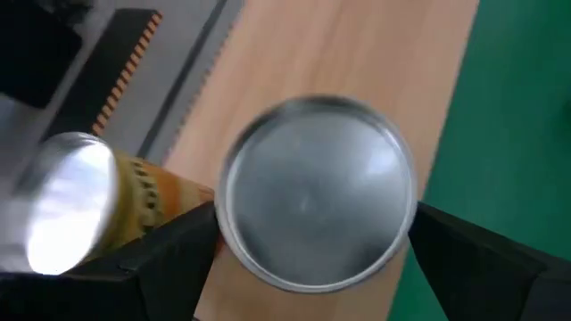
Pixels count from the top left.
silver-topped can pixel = [318, 193]
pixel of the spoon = no spoon in view
